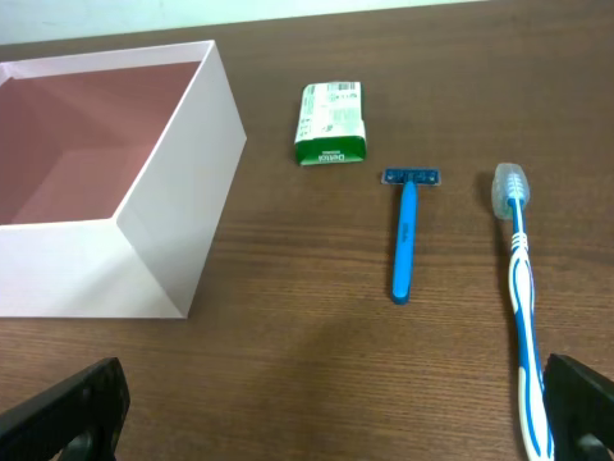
Would sliding the toothbrush at (512, 191) rightward in the image start closing the horizontal gap to the blue razor at (409, 177)? Answer: no
Between the claim that the blue razor at (409, 177) is further left than the toothbrush at (512, 191) and the claim that the toothbrush at (512, 191) is further left than the blue razor at (409, 177), which is correct, the first claim or the second claim? Answer: the first claim
